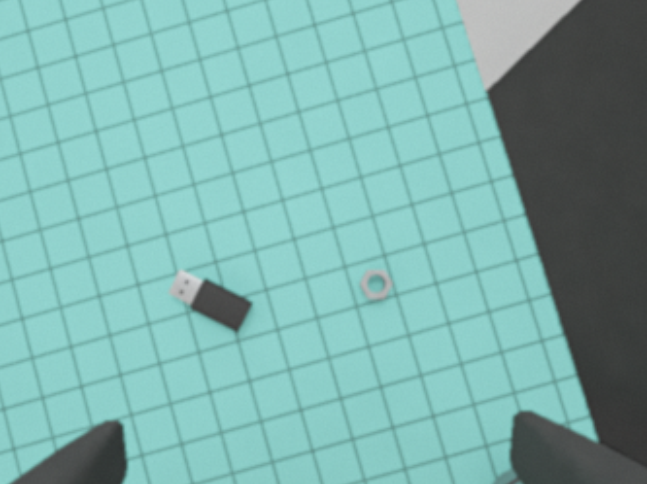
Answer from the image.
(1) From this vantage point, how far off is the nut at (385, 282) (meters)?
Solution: The depth is 0.217 meters.
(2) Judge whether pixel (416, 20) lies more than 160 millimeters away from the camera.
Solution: Yep.
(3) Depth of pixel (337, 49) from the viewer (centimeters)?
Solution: Pixel (337, 49) sits about 23.0 centimeters away.
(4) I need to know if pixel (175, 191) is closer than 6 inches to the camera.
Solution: Nope.
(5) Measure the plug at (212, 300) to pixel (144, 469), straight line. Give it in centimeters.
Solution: Around 8.6 centimeters, point to point.
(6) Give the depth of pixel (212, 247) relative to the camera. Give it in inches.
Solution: That's 8.7 inches.
